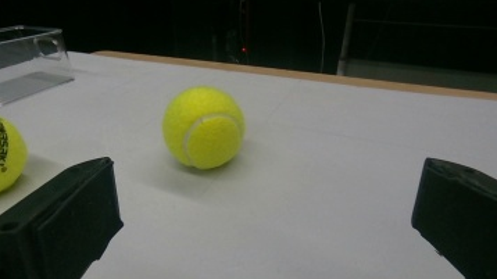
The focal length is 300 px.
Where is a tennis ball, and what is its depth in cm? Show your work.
Position in the image: (204, 117)
Edges: (203, 86), (203, 168)
Apparent size = 168 - 86 = 82 px
Actual size: about 6.3 cm
Distance = focal length * actual size / apparent size = 300 * 6.3 / 82 = 23.0 cm
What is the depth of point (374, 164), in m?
0.26
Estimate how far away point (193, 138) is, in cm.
22.0
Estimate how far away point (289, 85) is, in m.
0.42
